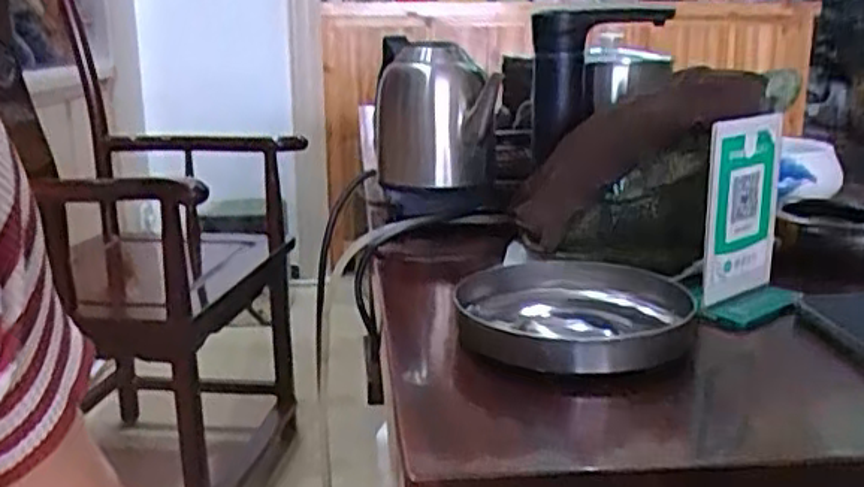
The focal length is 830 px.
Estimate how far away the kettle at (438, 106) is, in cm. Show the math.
Endpoints: (437, 40), (437, 189)
True size ≈ 16.5 cm
Apparent size = 189 - 40 = 149 px
Depth = focal length · true size / apparent size = 830 · 16.5 / 149 = 91.9 cm
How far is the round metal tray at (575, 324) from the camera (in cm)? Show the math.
Endpoints: (455, 313), (697, 313)
True size ≈ 18.7 cm
Apparent size = 697 - 455 = 242 px
Depth = focal length · true size / apparent size = 830 · 18.7 / 242 = 64.1 cm
